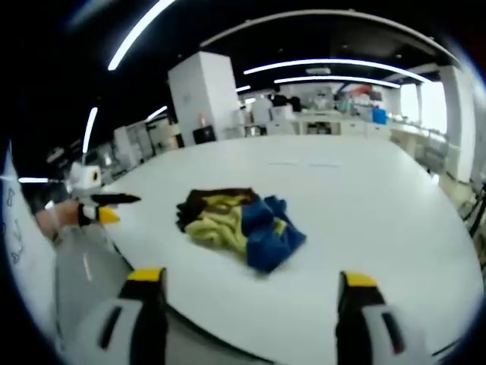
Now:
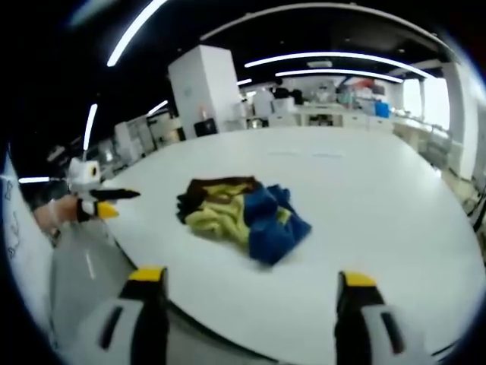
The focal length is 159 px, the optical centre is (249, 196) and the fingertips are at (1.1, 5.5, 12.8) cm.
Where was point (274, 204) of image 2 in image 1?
[270, 215]
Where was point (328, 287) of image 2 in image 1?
[326, 291]
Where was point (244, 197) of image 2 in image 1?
[242, 208]
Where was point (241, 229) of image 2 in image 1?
[239, 239]
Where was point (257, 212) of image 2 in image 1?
[254, 223]
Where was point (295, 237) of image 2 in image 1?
[290, 247]
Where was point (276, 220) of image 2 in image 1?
[272, 231]
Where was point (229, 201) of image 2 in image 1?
[228, 212]
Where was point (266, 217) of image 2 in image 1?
[263, 228]
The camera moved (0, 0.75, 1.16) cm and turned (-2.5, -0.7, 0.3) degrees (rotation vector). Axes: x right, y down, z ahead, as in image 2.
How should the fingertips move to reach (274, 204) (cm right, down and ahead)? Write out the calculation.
Same point in image 1: (270, 215)
Lens distortion: small
With the camera's turn undone = (270, 215) rotated by (2.5, 0.7, -0.3) degrees = (272, 208)
Parallax in y = 208 - 204 = 4 px, too small to triangulate
Estimated depth: about 25.7 cm
Right of the camera = (x - centre x) * depth / focal length = (274 - 249) * 25.7 / 159 = 4.0 cm
Down from the camera = (y - centre y) * depth / focal length = (204 - 196) * 25.7 / 159 = 1.3 cm
From the fingertips = (right, down, depth) - fingertips = (4.0, 1.3, 25.7) - (1.1, 5.5, 12.8) = (2.9, -4.2, 12.9) cm
Is that point where the fingertips would close? no
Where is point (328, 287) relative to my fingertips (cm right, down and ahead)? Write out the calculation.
Same point in image 1: (326, 291)
Lens distortion: too large to triangulate
Estimated depth: about 16.2 cm
Right of the camera: about 10.1 cm
Down from the camera: about 11.7 cm
From the fingertips = (right, down, depth) - fingertips = (10.1, 11.7, 16.2) - (1.1, 5.5, 12.8) = (9.0, 6.2, 3.4) cm
Is that point where the fingertips would close? no
